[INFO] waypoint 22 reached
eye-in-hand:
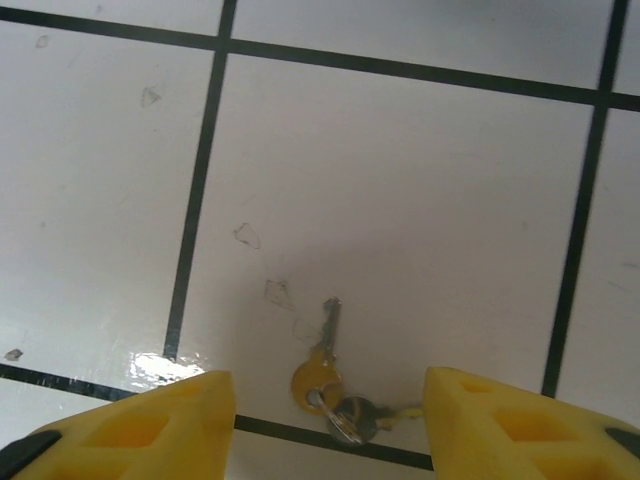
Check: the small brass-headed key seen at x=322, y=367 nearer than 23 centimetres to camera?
yes
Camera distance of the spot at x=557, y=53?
about 9.9 centimetres
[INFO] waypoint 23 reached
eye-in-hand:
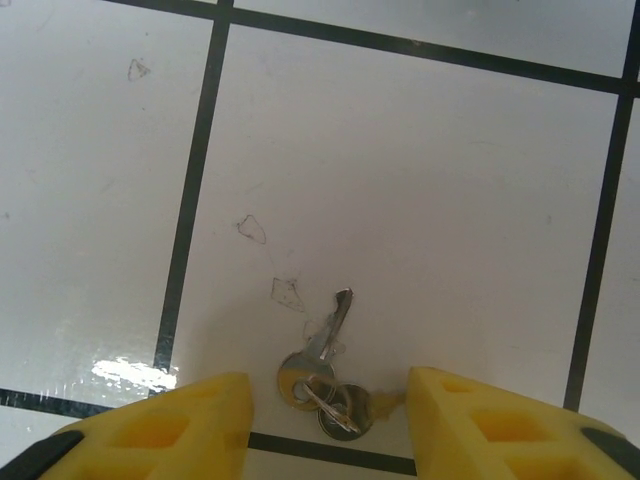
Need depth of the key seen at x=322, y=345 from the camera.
about 9.5 centimetres
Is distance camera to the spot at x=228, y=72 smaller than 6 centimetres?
no
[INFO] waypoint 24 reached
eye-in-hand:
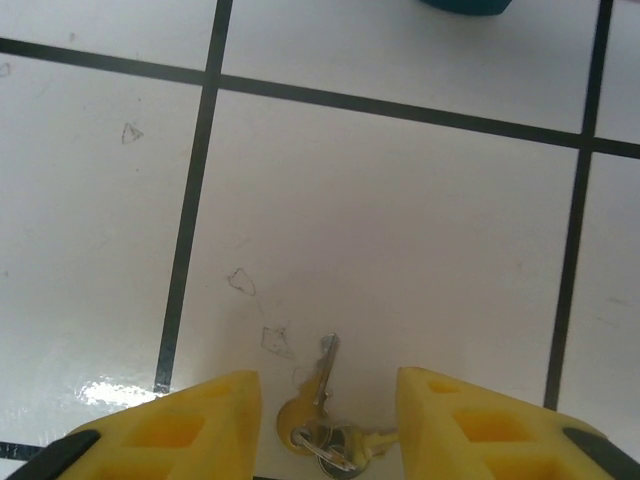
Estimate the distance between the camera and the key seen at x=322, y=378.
about 10.0 centimetres
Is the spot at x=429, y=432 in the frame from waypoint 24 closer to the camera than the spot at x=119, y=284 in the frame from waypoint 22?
yes
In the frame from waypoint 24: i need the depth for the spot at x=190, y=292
about 9.9 centimetres
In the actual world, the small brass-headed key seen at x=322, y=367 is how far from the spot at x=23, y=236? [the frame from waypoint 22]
about 9.2 centimetres
